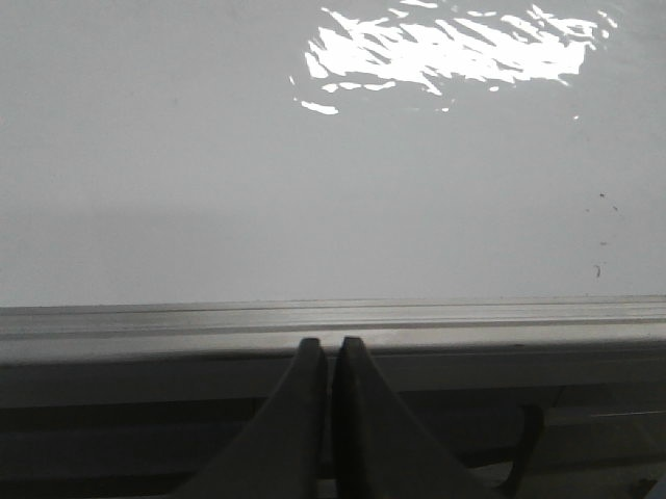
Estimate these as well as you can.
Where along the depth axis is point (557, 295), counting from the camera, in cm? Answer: ~20 cm
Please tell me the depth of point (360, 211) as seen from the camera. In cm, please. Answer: ~20 cm
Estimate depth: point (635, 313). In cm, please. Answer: ~20 cm
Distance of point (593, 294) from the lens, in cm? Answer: ~20 cm
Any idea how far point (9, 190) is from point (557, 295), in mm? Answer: ~208 mm
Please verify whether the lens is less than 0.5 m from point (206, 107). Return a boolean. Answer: true
